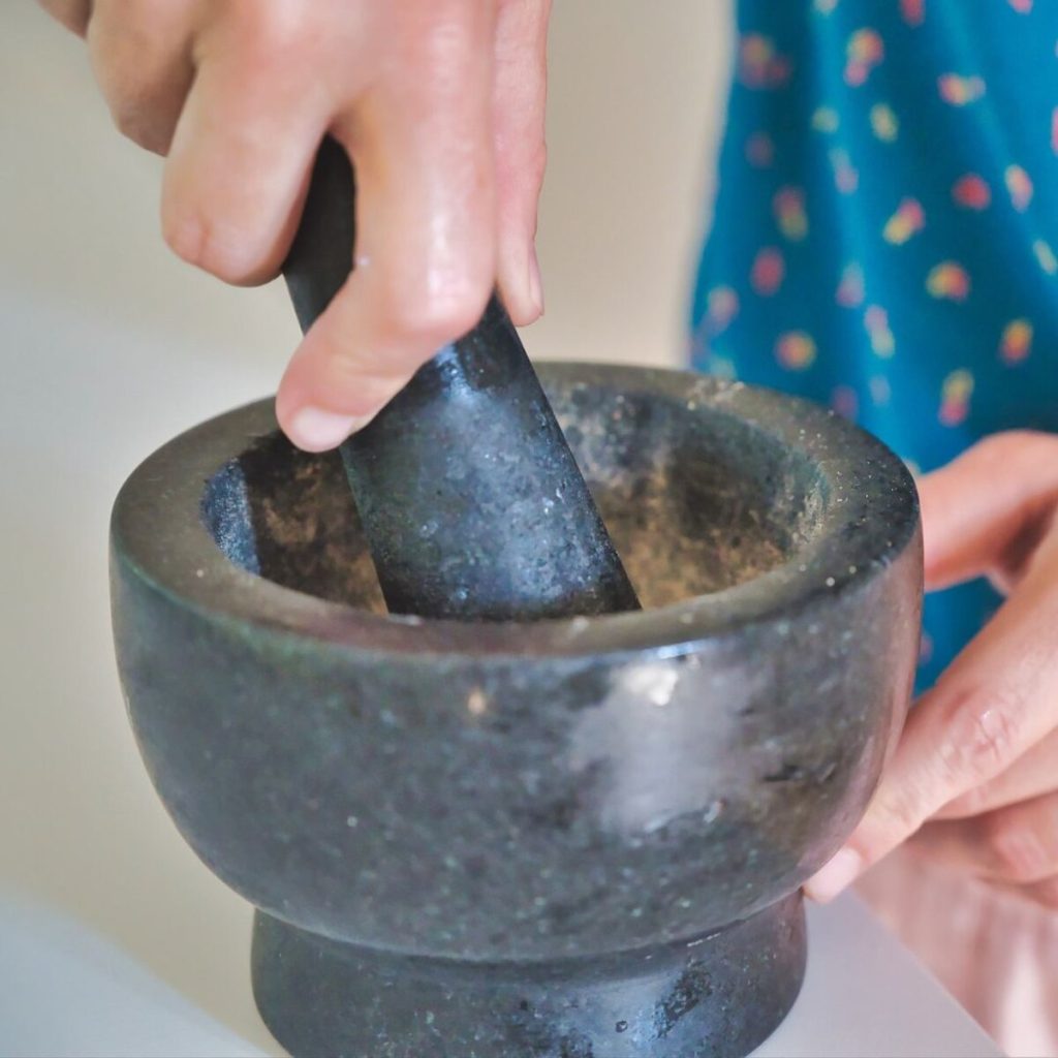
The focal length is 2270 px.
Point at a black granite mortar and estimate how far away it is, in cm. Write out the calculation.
Location: (531, 733)
Edge pixels: (157, 783), (912, 675)
Apparent span = sqrt((912 - 157)^2 + (783 - 675)^2) = 763 px
Actual span ≈ 13.3 cm
Distance = focal length * actual span / apparent span = 2270 * 13.3 / 763 = 39.6 cm
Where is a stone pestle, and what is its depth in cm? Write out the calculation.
Location: (461, 459)
Edge pixels: (317, 155), (550, 616)
Apparent span = sqrt((550 - 317)^2 + (616 - 155)^2) = 517 px
Actual span ≈ 10.0 cm
Distance = focal length * actual span / apparent span = 2270 * 10.0 / 517 = 43.9 cm
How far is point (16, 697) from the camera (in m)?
0.54
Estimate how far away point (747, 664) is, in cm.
38.1
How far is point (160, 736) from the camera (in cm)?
40.3
